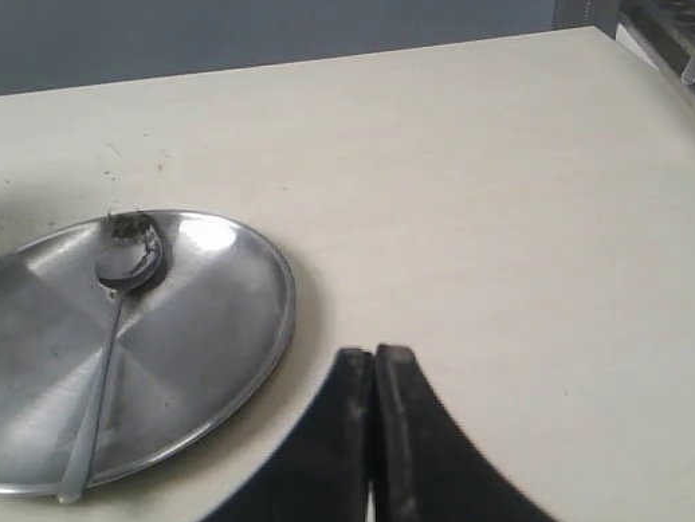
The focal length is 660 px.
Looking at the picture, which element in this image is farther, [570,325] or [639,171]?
[639,171]

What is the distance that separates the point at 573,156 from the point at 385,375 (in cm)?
43.1

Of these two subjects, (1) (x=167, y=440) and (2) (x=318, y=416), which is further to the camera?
(1) (x=167, y=440)

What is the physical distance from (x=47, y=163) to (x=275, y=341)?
29.6cm

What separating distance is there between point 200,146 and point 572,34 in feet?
1.311

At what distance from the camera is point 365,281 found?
1.314ft

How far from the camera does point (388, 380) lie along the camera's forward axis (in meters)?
0.102

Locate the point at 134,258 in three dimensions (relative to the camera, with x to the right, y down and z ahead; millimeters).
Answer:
(-126, -2, 402)

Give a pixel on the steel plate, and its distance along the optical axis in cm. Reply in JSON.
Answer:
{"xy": [212, 328], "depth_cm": 37.3}

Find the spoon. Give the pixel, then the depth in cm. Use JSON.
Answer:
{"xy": [110, 341], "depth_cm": 36.7}

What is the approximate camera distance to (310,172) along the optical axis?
0.497m

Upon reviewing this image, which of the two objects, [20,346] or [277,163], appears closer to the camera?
[20,346]

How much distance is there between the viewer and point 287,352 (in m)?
0.361

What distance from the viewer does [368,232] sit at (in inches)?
17.19

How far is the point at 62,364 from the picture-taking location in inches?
14.27

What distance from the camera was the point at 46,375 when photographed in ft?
1.171

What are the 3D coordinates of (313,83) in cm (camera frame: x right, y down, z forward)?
(-3.2, -16.7, 61.5)

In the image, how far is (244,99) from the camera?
0.598 meters

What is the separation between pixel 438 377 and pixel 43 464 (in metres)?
0.185
